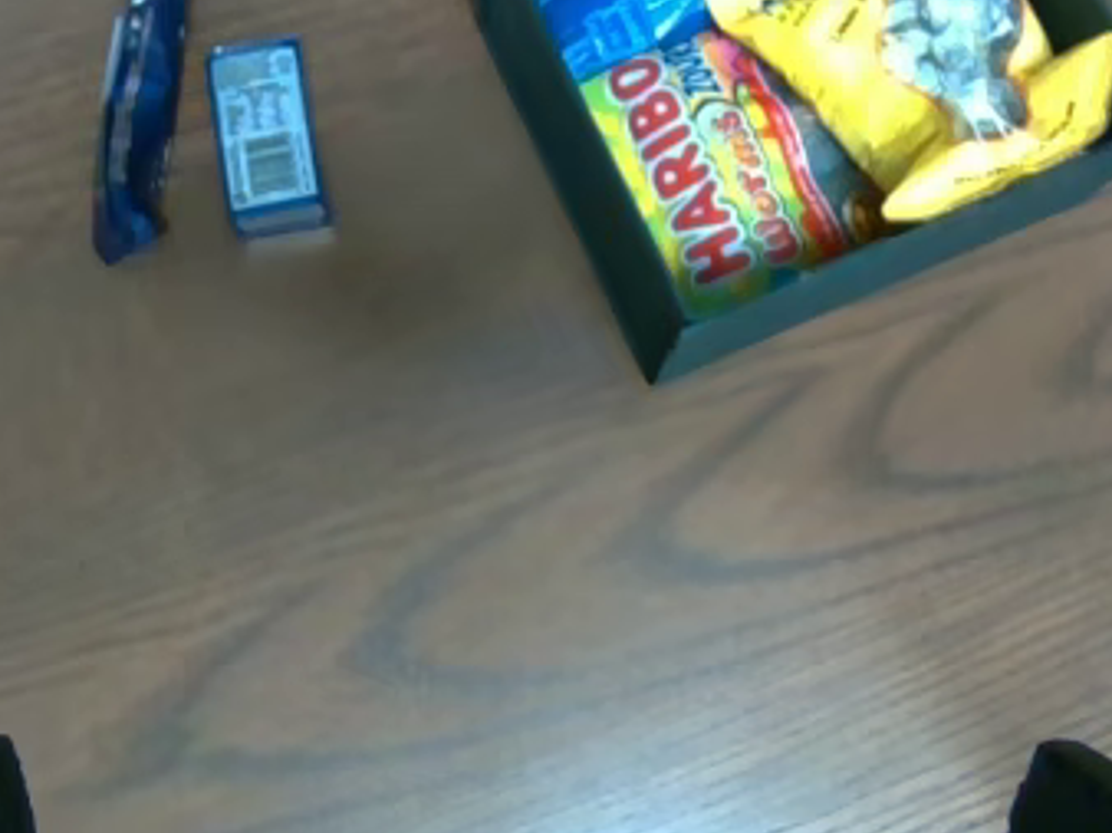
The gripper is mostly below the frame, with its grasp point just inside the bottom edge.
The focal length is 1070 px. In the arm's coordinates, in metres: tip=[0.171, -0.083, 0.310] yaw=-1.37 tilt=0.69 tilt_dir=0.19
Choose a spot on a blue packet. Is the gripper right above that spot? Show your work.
Blue packet: at (620, 4)
Going straight down, the gripper lands at: (498, 699)
Error right in the image ≈ 0.047 m
Error up in the image ≈ 0.272 m
Image right, in the arm's axes = (cos(yaw), sin(yaw)) = (cos(-1.37), sin(-1.37)) = (0.199, -0.980)
Image up, in the arm's axes = (-sin(yaw), cos(yaw)) = (0.980, 0.199)
Move = error right · image right + error up · image up = 0.047 · (0.199, -0.980) + 0.272 · (0.980, 0.199) = (0.276, 0.008) m
Goal = tip + move = (0.171, -0.083) + (0.276, 0.008) = (0.447, -0.075) m
Distance to move = √(0.276² + 0.008²) = 0.276 m
Lined up (within 0.02 m)? 0.276 ≥ 0.02, so no
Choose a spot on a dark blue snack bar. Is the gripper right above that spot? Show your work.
Dark blue snack bar: at (146, 57)
Going straight down, the gripper lands at: (498, 699)
Error right in the image ≈ -0.148 m
Error up in the image ≈ 0.256 m
Image right, in the arm's axes = (cos(yaw), sin(yaw)) = (cos(-1.37), sin(-1.37)) = (0.199, -0.980)
Image up, in the arm's axes = (-sin(yaw), cos(yaw)) = (0.980, 0.199)
Move = error right · image right + error up · image up = -0.148 · (0.199, -0.980) + 0.256 · (0.980, 0.199) = (0.221, 0.196) m
Goal = tip + move = (0.171, -0.083) + (0.221, 0.196) = (0.392, 0.113) m
Distance to move = √(0.221² + 0.196²) = 0.295 m
Lined up (within 0.02 m)? 0.295 ≥ 0.02, so no
